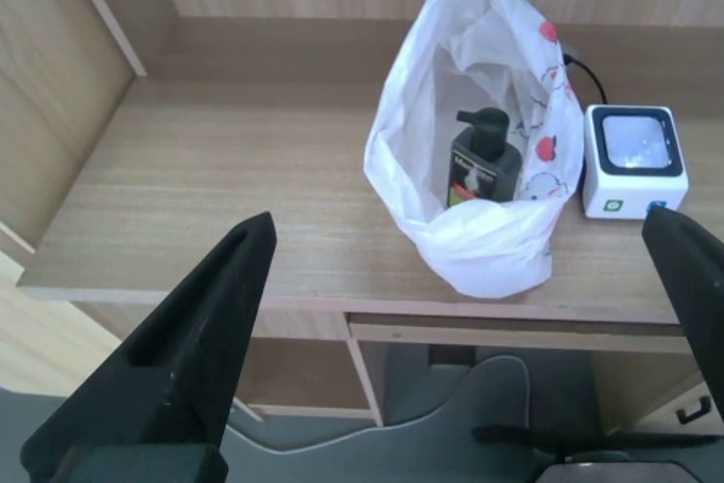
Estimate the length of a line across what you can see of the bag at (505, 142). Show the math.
Physical size ~ 20.9 cm
Edge pixels: (379, 105), (582, 165)
Size in the image = sqrt((582 - 379)**2 + (165 - 105)**2) = 212 px
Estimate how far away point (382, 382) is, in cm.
94.6
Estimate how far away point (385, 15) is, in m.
0.702
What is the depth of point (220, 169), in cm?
55.1
